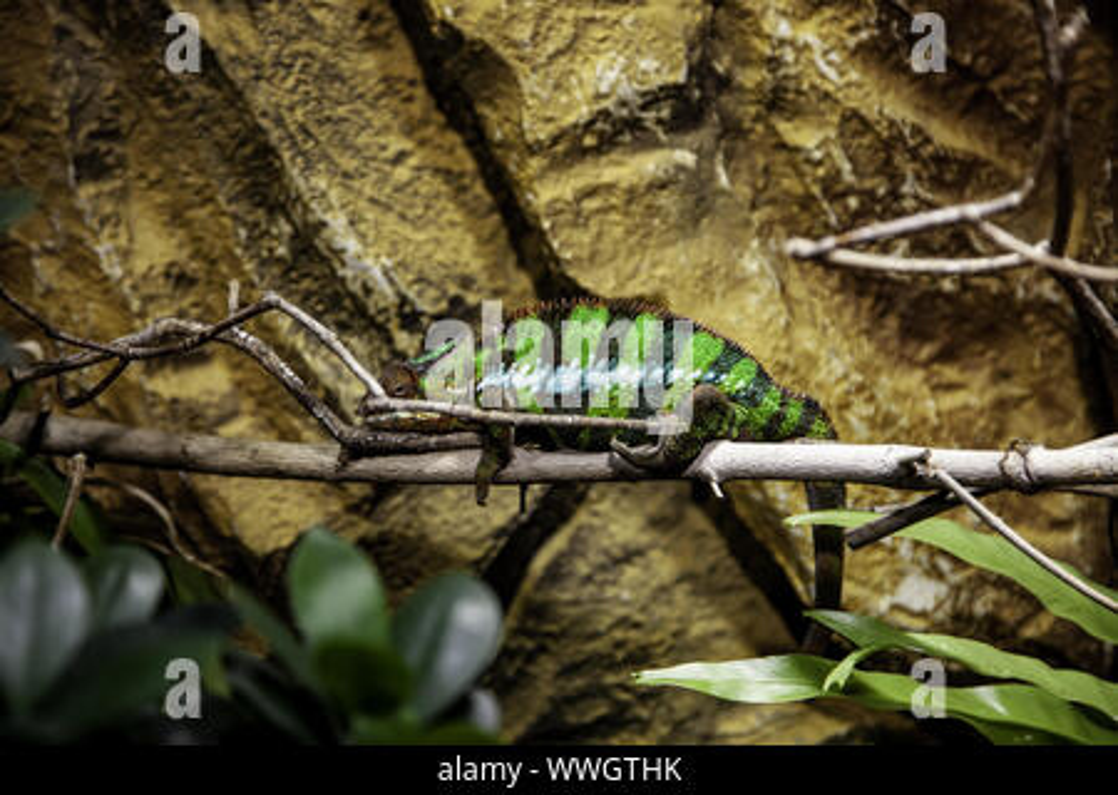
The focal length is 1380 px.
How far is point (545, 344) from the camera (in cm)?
66.1
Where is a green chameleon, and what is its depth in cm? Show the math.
Location: (627, 388)
Opposite edges: (388, 368), (840, 488)
Apparent size = √((840 - 388)² + (488 - 368)²) = 468 px
Real size ≈ 22.0 cm
Distance from the camera = focal length × real size / apparent size = 1380 × 22.0 / 468 = 64.9 cm
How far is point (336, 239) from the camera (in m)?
0.742
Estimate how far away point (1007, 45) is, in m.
0.735
